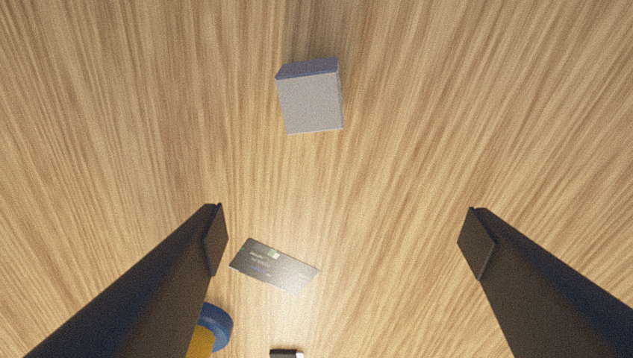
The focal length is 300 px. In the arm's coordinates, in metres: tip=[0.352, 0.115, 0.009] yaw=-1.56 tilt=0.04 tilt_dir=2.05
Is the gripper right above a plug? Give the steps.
Plug: pixel (286, 353)
Spot straight below the gripper: (340, 124)
Offset right in the picture ≈ -0.056 m
Offset up in the picture ≈ -0.347 m
Picture right, in the arm's axes = (cos(yaw), sin(yaw)) = (cos(-1.56), sin(-1.56)) = (0.011, -1.000)
Picture up, in the arm's axes = (-sin(yaw), cos(yaw)) = (1.000, 0.011)
Move = offset right · picture right + offset up · picture up = -0.056 · (0.011, -1.000) + (-0.347) · (1.000, 0.011) = (-0.348, 0.052) m
New position = tip + move = (0.352, 0.115) + (-0.348, 0.052) = (0.004, 0.167) m
Distance to move = √((-0.348)² + 0.052²) = 0.352 m
Lined up (within 0.02 m)? 0.352 ≥ 0.02, so no
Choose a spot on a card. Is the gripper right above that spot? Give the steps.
Card: pixel (272, 267)
Spot straight below the gripper: (340, 124)
Offset right in the picture ≈ -0.063 m
Offset up in the picture ≈ -0.181 m
Picture right, in the arm's axes = (cos(yaw), sin(yaw)) = (cos(-1.56), sin(-1.56)) = (0.011, -1.000)
Picture up, in the arm's axes = (-sin(yaw), cos(yaw)) = (1.000, 0.011)
Move = offset right · picture right + offset up · picture up = -0.063 · (0.011, -1.000) + (-0.181) · (1.000, 0.011) = (-0.182, 0.061) m
New position = tip + move = (0.352, 0.115) + (-0.182, 0.061) = (0.170, 0.176) m
Distance to move = √((-0.182)² + 0.061²) = 0.192 m
Lined up (within 0.02 m)? 0.192 ≥ 0.02, so no
